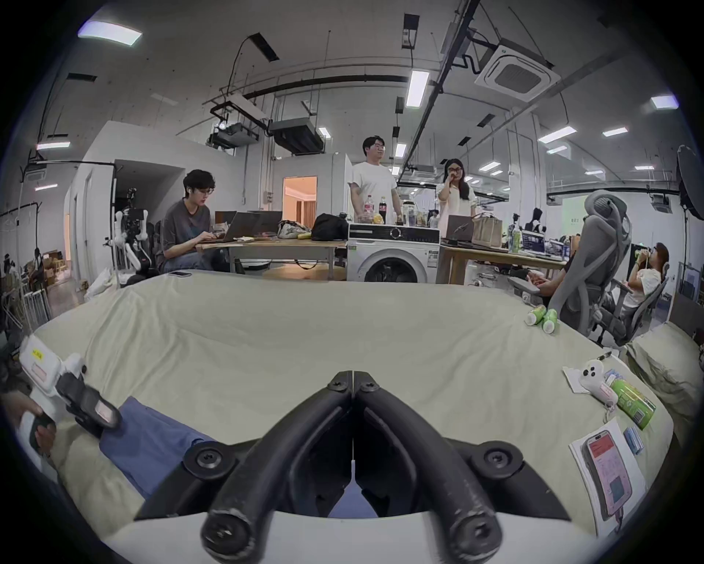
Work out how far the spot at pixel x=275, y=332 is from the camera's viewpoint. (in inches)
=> around 18.4 inches
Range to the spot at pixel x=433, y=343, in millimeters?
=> around 441 millimeters
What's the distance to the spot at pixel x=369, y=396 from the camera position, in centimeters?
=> around 8.3 centimeters
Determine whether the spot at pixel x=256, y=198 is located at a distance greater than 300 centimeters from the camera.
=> yes
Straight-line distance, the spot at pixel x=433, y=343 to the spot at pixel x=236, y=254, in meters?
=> around 1.440 meters
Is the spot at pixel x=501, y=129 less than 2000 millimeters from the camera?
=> no
